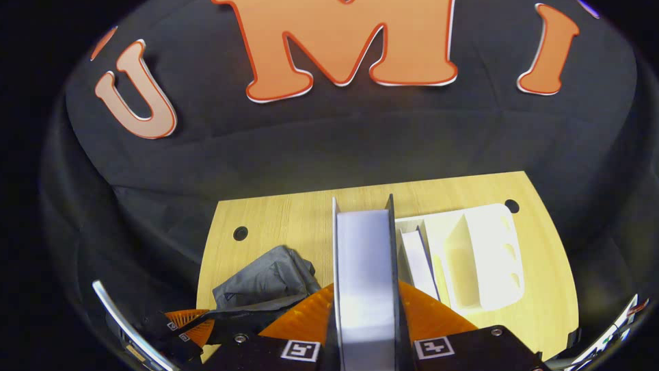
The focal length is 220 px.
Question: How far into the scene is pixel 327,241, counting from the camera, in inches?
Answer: Looks like 22.5in.

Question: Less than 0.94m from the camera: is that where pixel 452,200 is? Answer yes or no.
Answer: yes

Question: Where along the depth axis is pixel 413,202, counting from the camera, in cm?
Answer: About 59.6cm from the camera.

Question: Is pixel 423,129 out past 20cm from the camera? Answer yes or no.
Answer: yes

